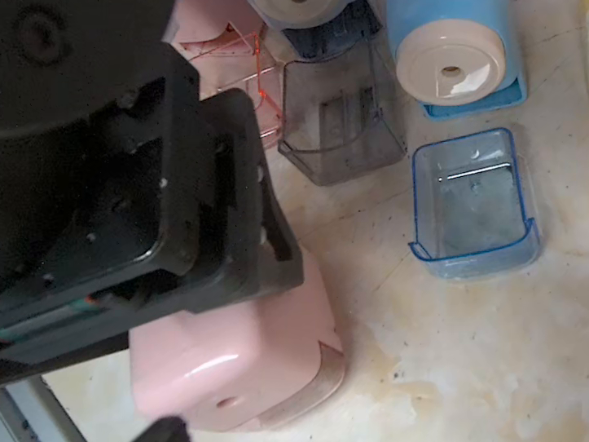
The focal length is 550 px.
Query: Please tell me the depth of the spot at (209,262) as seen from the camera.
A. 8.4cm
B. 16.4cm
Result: B
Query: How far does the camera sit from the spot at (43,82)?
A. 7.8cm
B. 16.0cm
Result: A
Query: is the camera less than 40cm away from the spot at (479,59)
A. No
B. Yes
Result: B
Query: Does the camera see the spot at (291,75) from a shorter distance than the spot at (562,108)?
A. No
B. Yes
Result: A
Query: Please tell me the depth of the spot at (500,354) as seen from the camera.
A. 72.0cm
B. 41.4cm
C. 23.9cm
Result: C
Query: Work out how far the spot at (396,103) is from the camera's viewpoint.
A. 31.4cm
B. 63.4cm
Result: A
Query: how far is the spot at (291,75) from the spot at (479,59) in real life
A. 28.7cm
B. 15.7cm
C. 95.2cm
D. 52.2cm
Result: B
